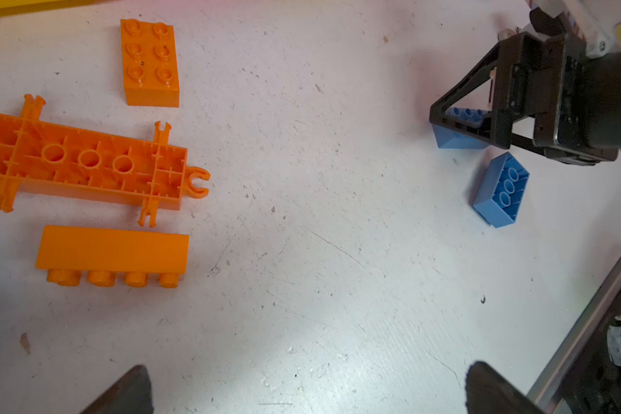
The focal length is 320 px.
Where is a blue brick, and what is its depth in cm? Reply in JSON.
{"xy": [497, 202], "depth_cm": 28.8}
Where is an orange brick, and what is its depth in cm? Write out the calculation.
Location: (146, 39)
Edges: (148, 23), (152, 105)
Span in pixels = sqrt((152 - 148)^2 + (105 - 23)^2) = 82 px
Physical span ≈ 5.1 cm
Depth = focal length * physical span / span in pixels = 320 * 5.1 / 82 = 19.9 cm
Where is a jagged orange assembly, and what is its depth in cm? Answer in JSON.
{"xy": [24, 155], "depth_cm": 16.1}
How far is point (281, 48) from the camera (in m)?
0.270
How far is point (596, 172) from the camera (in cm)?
40.6
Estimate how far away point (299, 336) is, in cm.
20.7
